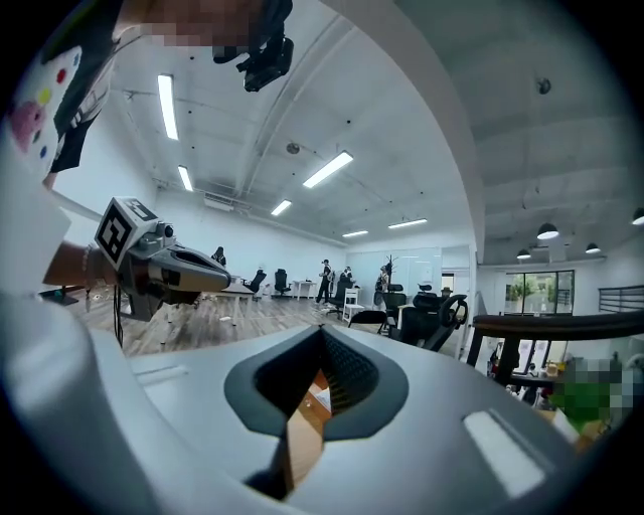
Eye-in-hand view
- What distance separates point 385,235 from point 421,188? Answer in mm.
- Approximately 2456 mm.
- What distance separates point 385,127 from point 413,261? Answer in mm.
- Approximately 4236 mm.
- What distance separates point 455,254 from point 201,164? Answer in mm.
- Approximately 7776 mm.
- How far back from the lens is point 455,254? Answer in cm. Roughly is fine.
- Approximately 390 cm.
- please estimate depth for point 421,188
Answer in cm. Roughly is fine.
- Approximately 369 cm.
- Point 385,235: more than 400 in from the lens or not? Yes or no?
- No.
